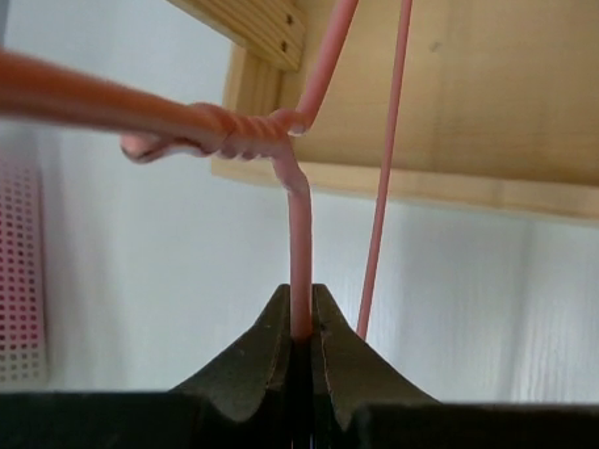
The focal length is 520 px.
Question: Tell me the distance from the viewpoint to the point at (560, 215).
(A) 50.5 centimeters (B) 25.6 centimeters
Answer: B

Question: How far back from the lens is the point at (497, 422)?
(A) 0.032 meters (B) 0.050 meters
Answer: A

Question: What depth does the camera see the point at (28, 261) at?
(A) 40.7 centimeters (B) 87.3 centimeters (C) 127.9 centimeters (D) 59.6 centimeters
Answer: D

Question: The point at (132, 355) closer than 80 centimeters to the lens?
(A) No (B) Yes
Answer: B

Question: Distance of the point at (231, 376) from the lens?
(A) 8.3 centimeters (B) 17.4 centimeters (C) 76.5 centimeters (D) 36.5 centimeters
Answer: A

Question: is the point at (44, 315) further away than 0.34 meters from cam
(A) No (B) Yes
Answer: B

